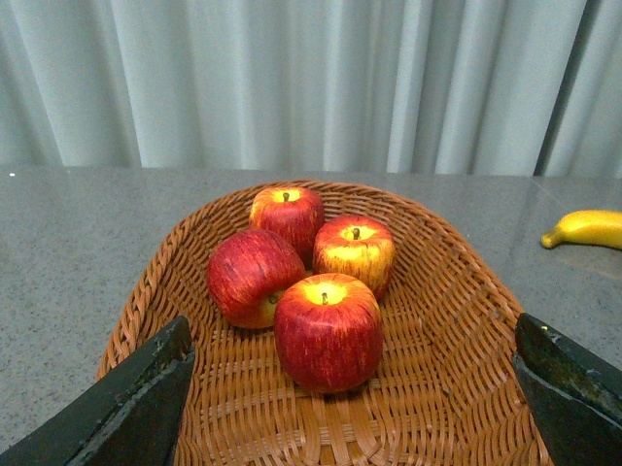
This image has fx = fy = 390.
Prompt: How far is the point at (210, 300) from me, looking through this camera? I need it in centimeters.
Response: 31.7 centimeters

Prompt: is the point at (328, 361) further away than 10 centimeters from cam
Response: yes

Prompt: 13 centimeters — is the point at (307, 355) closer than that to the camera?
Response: no

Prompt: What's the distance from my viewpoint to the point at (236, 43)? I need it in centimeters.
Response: 54.2 centimeters

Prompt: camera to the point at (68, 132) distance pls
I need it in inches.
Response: 23.9 inches

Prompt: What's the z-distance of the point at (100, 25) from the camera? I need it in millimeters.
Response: 568 millimeters

